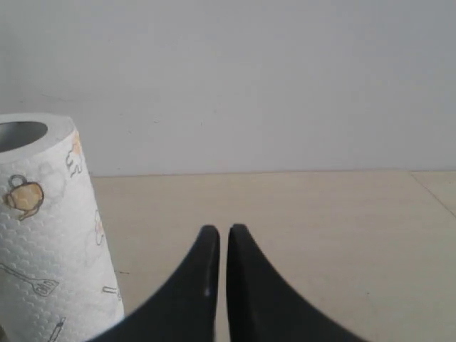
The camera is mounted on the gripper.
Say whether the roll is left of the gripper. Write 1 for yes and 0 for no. 1
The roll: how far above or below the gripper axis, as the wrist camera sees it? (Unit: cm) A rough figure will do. 9 down
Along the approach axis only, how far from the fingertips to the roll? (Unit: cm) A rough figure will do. 8
